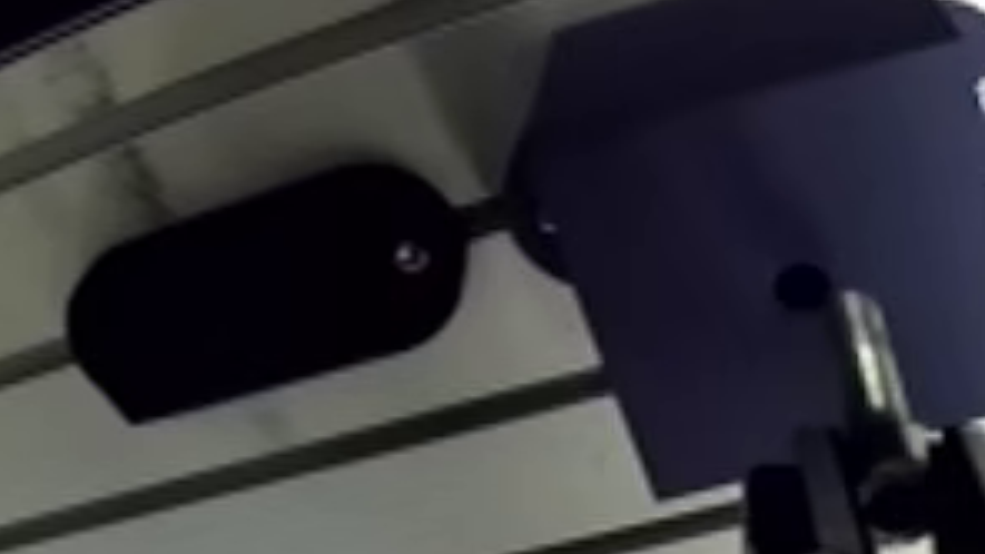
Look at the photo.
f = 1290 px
- Please compute the straight-line distance between the dark blue block at [759, 215] and the black oval holder at [258, 288].
- 0.130 m
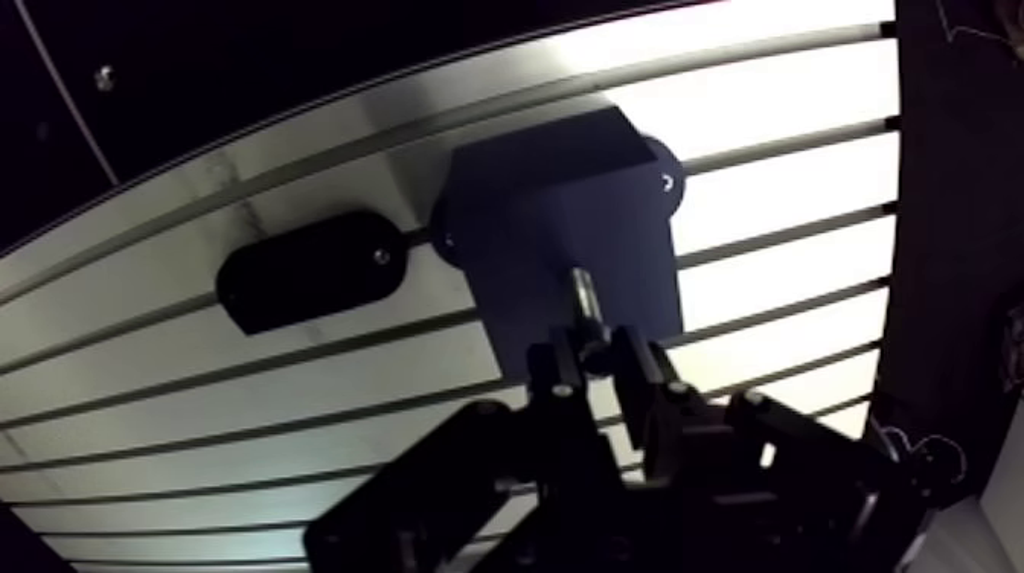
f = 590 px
- Please compute the straight-line distance between the black oval holder at [305, 272] and the slotted table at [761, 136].
- 0.226 m
